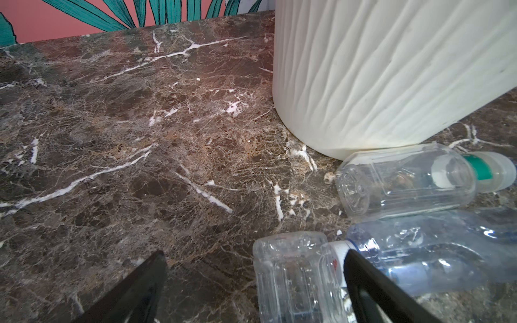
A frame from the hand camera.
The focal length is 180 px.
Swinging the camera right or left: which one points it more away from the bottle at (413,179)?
left
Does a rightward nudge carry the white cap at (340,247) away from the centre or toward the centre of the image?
away from the centre
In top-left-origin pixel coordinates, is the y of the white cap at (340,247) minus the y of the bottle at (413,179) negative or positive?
positive
